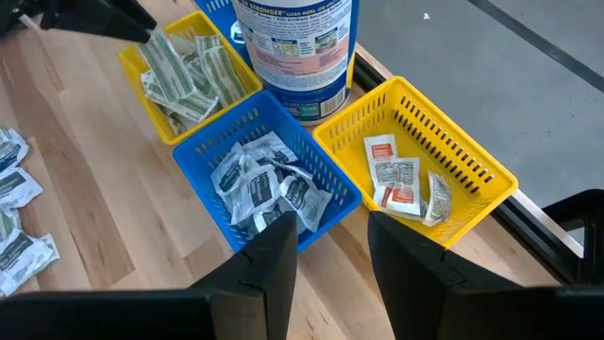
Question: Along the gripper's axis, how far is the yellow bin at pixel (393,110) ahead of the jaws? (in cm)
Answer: 24.3 cm.

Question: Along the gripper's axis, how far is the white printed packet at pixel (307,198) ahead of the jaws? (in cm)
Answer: 17.0 cm.

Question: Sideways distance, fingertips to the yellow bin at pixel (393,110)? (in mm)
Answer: 83 mm right.

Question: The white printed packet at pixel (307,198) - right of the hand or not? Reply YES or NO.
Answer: NO.

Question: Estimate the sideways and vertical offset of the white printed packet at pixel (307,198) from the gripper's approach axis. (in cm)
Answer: 1.1 cm left / 7.4 cm down.

